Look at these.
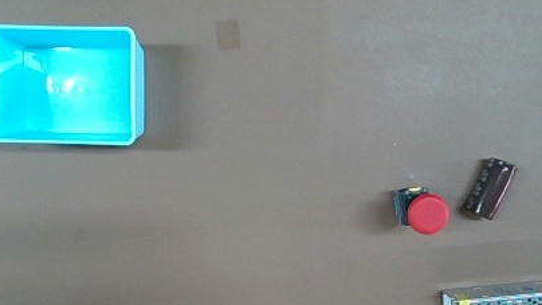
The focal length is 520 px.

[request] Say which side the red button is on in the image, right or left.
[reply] Right
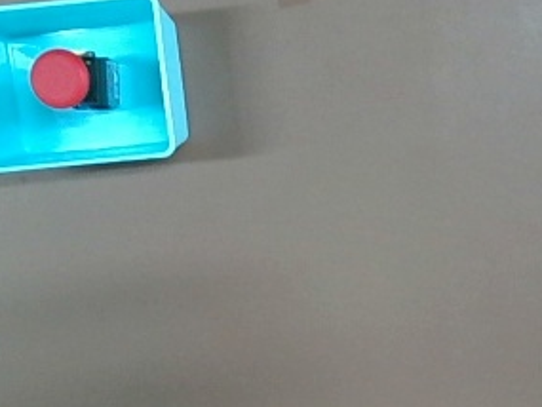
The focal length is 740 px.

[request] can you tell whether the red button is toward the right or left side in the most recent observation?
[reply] Left
